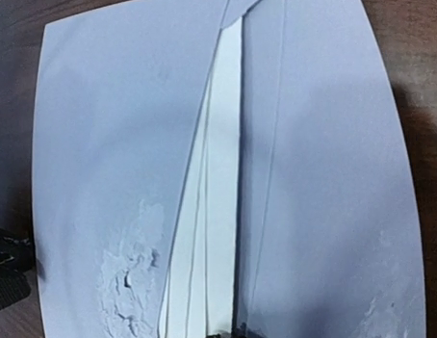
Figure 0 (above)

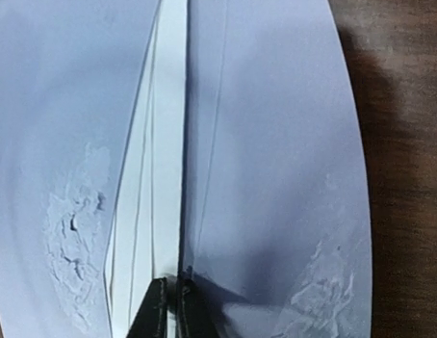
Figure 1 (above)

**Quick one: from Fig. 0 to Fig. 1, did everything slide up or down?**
up

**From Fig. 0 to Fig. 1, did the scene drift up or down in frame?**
up

